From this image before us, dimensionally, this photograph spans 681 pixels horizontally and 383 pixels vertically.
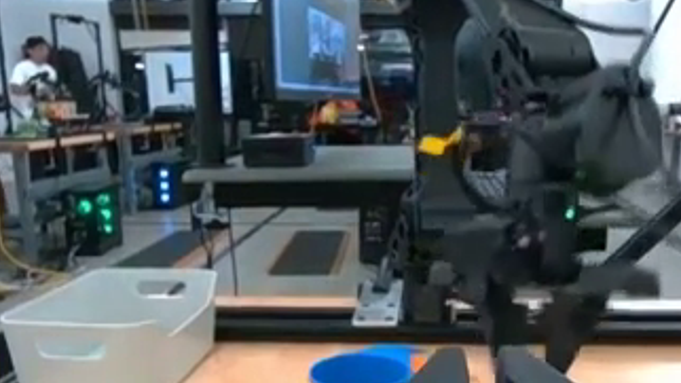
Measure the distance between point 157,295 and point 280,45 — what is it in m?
0.56

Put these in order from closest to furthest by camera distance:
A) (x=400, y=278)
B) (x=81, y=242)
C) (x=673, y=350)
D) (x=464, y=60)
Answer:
(x=464, y=60) < (x=673, y=350) < (x=400, y=278) < (x=81, y=242)

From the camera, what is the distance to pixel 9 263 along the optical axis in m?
4.35

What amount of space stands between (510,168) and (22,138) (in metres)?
4.28

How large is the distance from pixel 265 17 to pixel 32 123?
379.4cm

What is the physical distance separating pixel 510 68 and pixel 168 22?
5193 millimetres

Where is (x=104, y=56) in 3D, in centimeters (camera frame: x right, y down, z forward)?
(-164.1, -93.7, 517.7)

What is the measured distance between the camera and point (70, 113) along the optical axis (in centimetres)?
478.7

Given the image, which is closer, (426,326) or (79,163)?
(426,326)

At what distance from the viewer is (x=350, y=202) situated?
114.7 centimetres

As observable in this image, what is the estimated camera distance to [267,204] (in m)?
1.18

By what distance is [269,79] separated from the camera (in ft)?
3.84

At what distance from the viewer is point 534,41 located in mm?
501

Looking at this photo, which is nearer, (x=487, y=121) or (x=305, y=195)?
(x=487, y=121)

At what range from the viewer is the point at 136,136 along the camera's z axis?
5313mm

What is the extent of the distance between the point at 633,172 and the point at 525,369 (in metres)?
0.37

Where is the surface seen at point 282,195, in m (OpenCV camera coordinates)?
(-0.094, 0.009, 1.177)

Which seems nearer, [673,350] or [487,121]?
[487,121]

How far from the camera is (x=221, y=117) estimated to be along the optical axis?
4.044 ft

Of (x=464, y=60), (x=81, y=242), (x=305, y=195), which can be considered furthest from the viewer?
(x=81, y=242)

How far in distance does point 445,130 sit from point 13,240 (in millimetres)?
4421

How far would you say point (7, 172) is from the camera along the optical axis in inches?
172.44

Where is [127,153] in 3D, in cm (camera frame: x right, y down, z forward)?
(-150.4, -25.7, 516.9)
